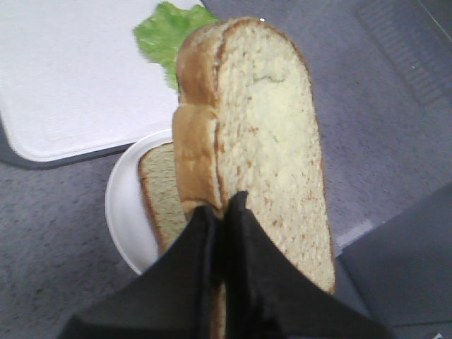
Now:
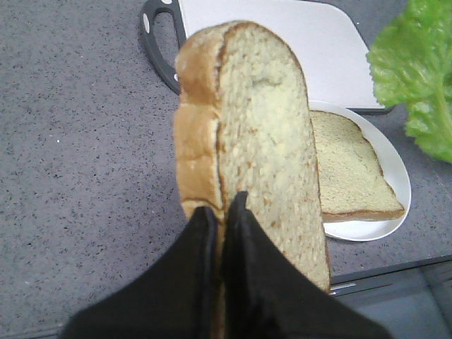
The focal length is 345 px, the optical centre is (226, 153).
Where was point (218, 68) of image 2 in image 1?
moved
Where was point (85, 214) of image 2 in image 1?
out of view
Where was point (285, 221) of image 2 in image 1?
moved
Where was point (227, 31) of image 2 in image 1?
moved
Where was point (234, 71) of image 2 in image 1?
moved
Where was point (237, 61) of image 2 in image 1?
moved
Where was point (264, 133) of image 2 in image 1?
moved
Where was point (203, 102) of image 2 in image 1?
moved
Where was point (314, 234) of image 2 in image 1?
moved
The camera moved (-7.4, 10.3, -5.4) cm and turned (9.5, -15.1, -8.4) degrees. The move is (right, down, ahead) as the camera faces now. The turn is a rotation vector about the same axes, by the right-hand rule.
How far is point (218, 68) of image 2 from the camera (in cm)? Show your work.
Match in image 1: it moved, so can't triangulate
Depth by eye ≈ 12.0 cm
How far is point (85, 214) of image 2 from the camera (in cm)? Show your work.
Match in image 1: out of view, so can't triangulate
Depth by eye ≈ 30.9 cm
